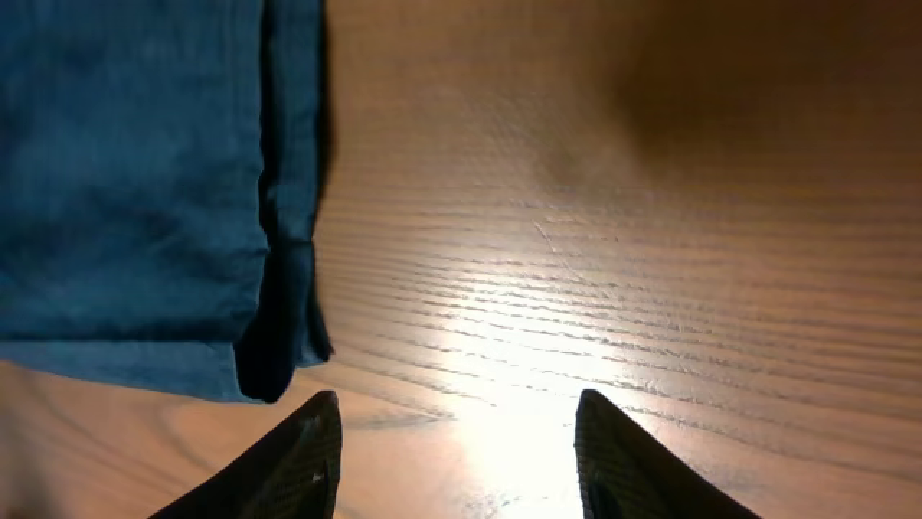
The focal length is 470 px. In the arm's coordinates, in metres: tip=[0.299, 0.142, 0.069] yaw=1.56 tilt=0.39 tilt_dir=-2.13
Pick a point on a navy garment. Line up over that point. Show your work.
Navy garment: pixel (162, 88)
Where the gripper would land: (531, 305)
Gap right in the picture ≈ -0.162 m
Gap up in the picture ≈ 0.080 m
Picture right, in the arm's axes = (cos(yaw), sin(yaw)) = (cos(1.56), sin(1.56)) = (0.011, 1.000)
Picture up, in the arm's axes = (-sin(yaw), cos(yaw)) = (-1.000, 0.011)
Move = gap right × picture right + gap up × picture up = -0.162 × (0.011, 1.000) + 0.080 × (-1.000, 0.011) = (-0.082, -0.161) m
Goal = tip + move = (0.299, 0.142) + (-0.082, -0.161) = (0.217, -0.019) m
Length of the move = √((-0.082)² + (-0.161)²) = 0.181 m
Lined up before the move (within 0.02 m)? 0.181 ≥ 0.02, so no
